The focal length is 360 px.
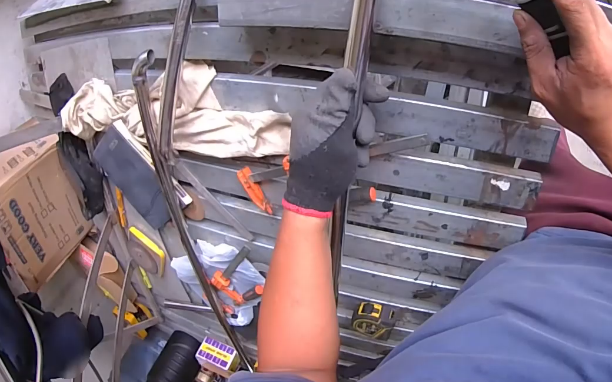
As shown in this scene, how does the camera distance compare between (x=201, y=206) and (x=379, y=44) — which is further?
(x=201, y=206)

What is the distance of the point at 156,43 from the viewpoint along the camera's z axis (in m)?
0.506

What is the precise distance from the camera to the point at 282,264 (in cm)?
40.0

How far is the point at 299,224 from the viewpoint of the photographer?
1.264 ft

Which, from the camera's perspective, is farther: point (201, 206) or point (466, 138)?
point (201, 206)

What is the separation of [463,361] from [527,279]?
0.111 meters

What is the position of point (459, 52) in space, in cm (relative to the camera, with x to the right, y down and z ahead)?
(15.9, -15.2, 34.5)

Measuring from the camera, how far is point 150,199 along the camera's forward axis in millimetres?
686

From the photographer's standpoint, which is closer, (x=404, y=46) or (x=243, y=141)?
(x=404, y=46)

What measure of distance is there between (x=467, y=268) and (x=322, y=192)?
0.288 metres

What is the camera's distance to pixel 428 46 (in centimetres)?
35.6

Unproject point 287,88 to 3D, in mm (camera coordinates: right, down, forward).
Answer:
(-27, -132, 460)

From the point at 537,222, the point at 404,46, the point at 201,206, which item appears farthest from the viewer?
the point at 201,206

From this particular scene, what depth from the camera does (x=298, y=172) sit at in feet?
1.216

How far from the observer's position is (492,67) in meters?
0.333

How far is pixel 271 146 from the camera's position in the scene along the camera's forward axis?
0.510 metres

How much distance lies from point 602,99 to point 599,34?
1.92 inches

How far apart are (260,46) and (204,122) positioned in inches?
5.98

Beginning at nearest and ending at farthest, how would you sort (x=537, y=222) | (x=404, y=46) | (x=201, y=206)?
(x=404, y=46) → (x=537, y=222) → (x=201, y=206)

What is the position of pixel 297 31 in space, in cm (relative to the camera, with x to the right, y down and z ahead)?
(-1.8, -19.0, 41.1)

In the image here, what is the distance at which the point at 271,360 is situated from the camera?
39.8 cm

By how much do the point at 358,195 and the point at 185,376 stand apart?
3.016 ft

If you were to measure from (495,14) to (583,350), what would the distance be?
309mm
